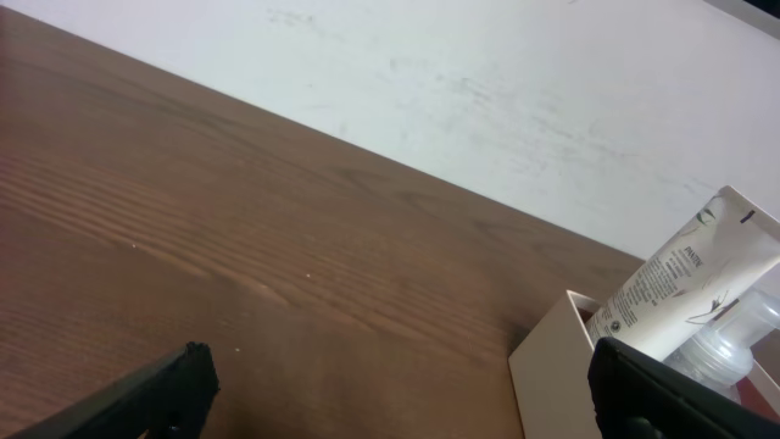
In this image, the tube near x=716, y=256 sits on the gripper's right.
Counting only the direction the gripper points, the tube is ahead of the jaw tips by 12.4 cm.
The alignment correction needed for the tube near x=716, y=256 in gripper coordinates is 18.7 cm right and 4.6 cm down.
